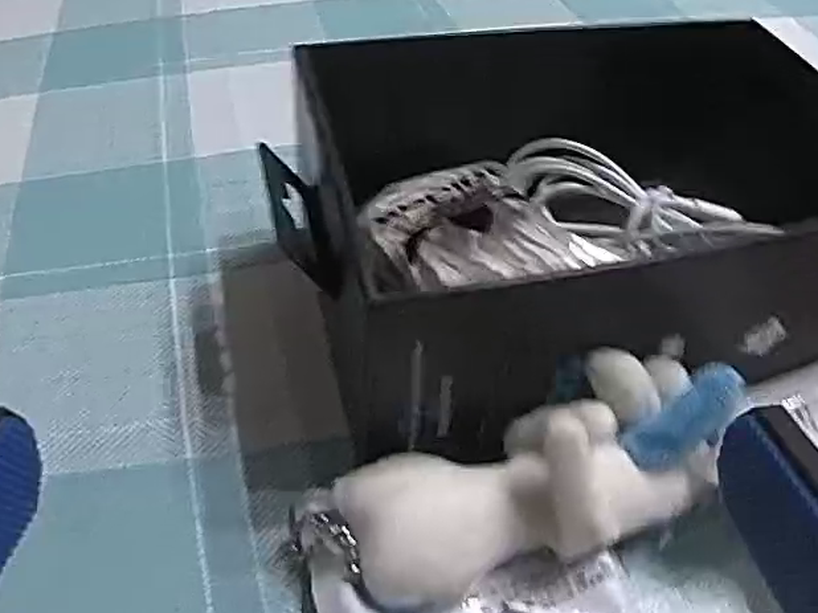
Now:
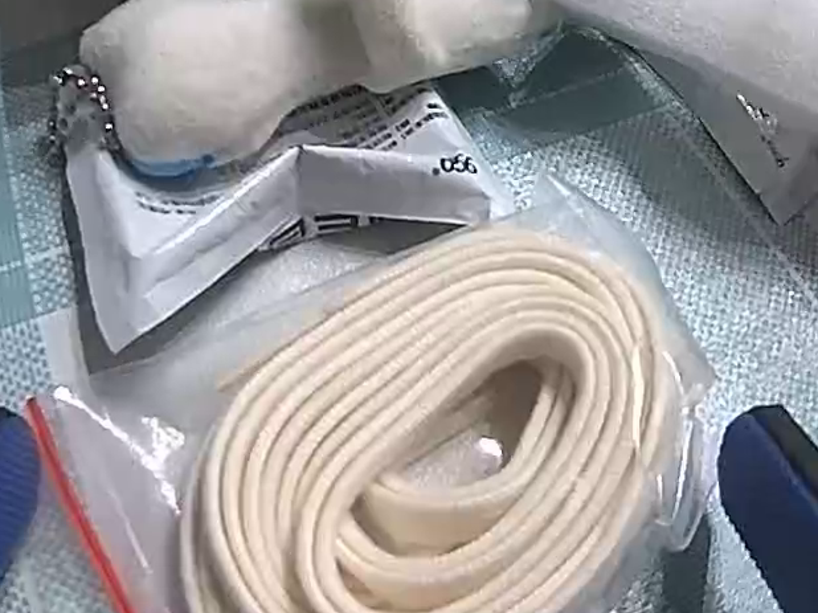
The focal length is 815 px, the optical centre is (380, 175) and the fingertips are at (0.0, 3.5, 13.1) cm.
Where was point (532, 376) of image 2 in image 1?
out of view
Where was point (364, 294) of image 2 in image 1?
out of view
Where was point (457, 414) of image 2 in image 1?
out of view
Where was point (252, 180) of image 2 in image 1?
out of view
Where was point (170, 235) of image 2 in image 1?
out of view
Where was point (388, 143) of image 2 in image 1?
[567, 594]
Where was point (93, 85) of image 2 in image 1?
[343, 533]
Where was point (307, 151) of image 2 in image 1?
[509, 609]
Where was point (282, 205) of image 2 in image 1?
out of view
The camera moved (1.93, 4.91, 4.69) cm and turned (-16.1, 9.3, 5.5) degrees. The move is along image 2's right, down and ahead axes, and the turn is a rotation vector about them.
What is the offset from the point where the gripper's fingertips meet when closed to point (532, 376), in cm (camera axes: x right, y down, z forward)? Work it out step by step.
In image 1: out of view, so can't triangulate
Depth ≈ 11.5 cm
Right of the camera = (x − centre x) × depth / focal length = (532 − 380) × 11.5 / 815 = 2.1 cm
Down from the camera = (y − centre y) × depth / focal length = (376 − 175) × 11.5 / 815 = 2.8 cm
Offset = (right, down, depth) − fingertips = (2.1, 2.8, 11.5) − (0.0, 3.5, 13.1) = (2.1, -0.7, -1.6) cm
Between the fingers? maybe
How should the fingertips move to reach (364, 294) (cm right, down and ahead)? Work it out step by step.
In image 1: out of view, so can't triangulate
Depth ≈ 12.0 cm
Right of the camera = (x − centre x) × depth / focal length = (364 − 380) × 12.0 / 815 = -0.2 cm
Down from the camera = (y − centre y) × depth / focal length = (294 − 175) × 12.0 / 815 = 1.8 cm
Offset = (right, down, depth) − fingertips = (-0.2, 1.8, 12.0) − (0.0, 3.5, 13.1) = (-0.2, -1.7, -1.1) cm
Between the fingers? no
